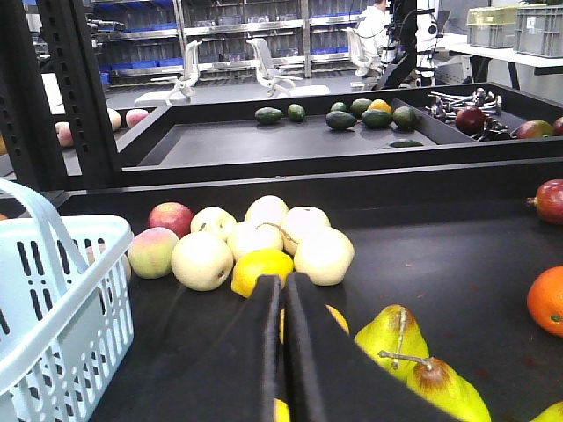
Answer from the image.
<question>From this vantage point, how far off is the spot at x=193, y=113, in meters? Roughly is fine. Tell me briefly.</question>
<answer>The spot at x=193, y=113 appears at a camera distance of 1.59 m.</answer>
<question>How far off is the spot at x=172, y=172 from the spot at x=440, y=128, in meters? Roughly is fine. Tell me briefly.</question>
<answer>The estimated distance from the spot at x=172, y=172 to the spot at x=440, y=128 is 0.71 m.</answer>
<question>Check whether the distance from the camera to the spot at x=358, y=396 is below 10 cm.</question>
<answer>Yes</answer>
